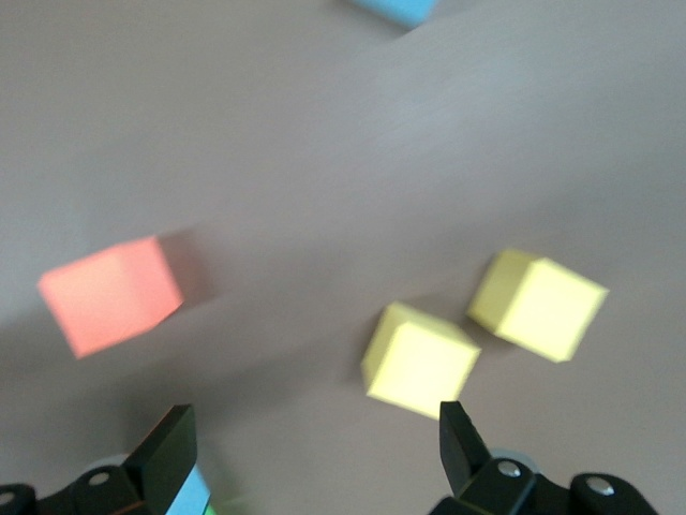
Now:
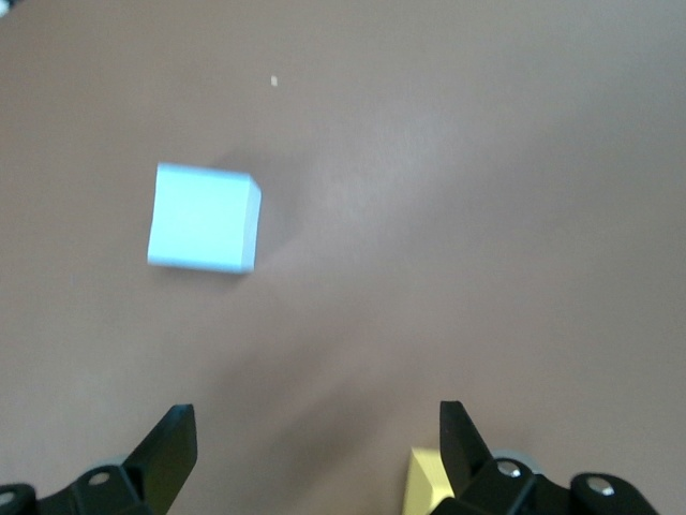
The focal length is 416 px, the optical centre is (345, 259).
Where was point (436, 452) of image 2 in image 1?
[521, 254]
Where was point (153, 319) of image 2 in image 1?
[310, 42]
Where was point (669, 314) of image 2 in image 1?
out of view
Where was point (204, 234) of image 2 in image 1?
out of view
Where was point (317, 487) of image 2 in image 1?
[409, 251]
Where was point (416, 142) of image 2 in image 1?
out of view
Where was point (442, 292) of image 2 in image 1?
[579, 109]
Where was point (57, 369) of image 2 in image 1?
[207, 62]
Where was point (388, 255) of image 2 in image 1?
[544, 56]
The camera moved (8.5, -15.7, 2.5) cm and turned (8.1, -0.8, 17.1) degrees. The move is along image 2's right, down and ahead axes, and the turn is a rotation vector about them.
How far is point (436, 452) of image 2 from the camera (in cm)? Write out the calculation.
Match in image 1: (521, 254)
Lens distortion: small
With the camera's turn undone = (521, 254) rotated by (-8.1, 0.8, -17.1) degrees = (527, 259)
Disparity in y = 259 − 452 = -193 px
Pixels from centre = 259 − 259 = 0 px
Depth = (focal length × move down − pixels from centre × move ahead) / disparity = (416 × (-15.7) − 0 × 2.5) / (-193) = (-6531.2 − 0) / (-193) = -6531.2 / (-193) = 33.8 cm
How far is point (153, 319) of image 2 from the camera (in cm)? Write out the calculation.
Match in image 1: (310, 42)
Lens distortion: small
With the camera's turn undone = (310, 42) rotated by (-8.1, 0.8, -17.1) degrees = (267, 129)
Disparity in y = 129 − 319 = -190 px
Pixels from centre = 129 − 259 = -130 px
Depth = (focal length × move down − pixels from centre × move ahead) / disparity = (416 × (-15.7) − (-130) × 2.5) / (-190) = (-6531.2 − (-325)) / (-190) = -6206.2 / (-190) = 32.7 cm
